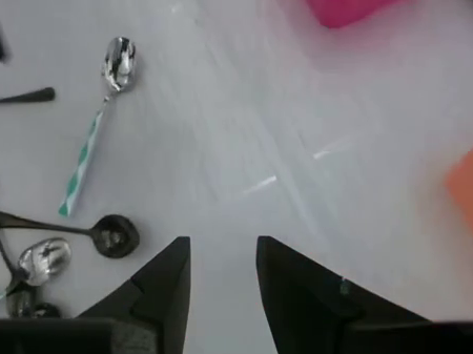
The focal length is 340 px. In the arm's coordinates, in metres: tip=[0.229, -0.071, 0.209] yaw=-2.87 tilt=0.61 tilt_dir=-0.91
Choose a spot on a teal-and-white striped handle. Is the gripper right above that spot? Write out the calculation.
Teal-and-white striped handle: pixel (77, 179)
Spot straight below the gripper: (260, 255)
Gap right in the picture: about -0.191 m
Gap up in the picture: about 0.080 m
Picture right, in the arm's axes = (cos(yaw), sin(yaw)) = (cos(-2.87), sin(-2.87)) = (-0.963, -0.268)
Picture up, in the arm's axes = (-sin(yaw), cos(yaw)) = (0.268, -0.963)
Move = gap right * picture right + gap up * picture up = -0.191 * (-0.963, -0.268) + 0.080 * (0.268, -0.963) = (0.205, -0.026) m
New position = tip + move = (0.229, -0.071) + (0.205, -0.026) = (0.434, -0.097) m
Distance to move = sqrt(0.205^2 + (-0.026)^2) = 0.207 m
Lined up (within 0.02 m)? 0.207 >= 0.02, so no
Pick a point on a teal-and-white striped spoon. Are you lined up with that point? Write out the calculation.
Teal-and-white striped spoon: pixel (119, 67)
Spot straight below the gripper: (260, 255)
Gap right in the picture: about -0.145 m
Gap up in the picture: about 0.202 m
Picture right, in the arm's axes = (cos(yaw), sin(yaw)) = (cos(-2.87), sin(-2.87)) = (-0.963, -0.268)
Picture up, in the arm's axes = (-sin(yaw), cos(yaw)) = (0.268, -0.963)
Move = gap right * picture right + gap up * picture up = -0.145 * (-0.963, -0.268) + 0.202 * (0.268, -0.963) = (0.194, -0.156) m
New position = tip + move = (0.229, -0.071) + (0.194, -0.156) = (0.423, -0.227) m
Distance to move = sqrt(0.194^2 + (-0.156)^2) = 0.249 m
Lined up (within 0.02 m)? 0.249 >= 0.02, so no
